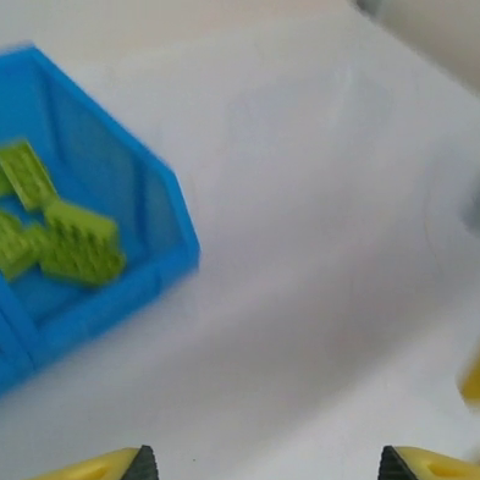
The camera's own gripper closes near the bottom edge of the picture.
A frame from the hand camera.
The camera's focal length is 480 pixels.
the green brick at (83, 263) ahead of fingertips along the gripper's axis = 31.2 cm
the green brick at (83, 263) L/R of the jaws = Left
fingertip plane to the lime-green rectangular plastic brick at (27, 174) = 38.4 cm
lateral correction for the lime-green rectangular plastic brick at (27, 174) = Left
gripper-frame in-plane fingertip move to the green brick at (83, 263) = 15.5 cm to the left, 8.4 cm down
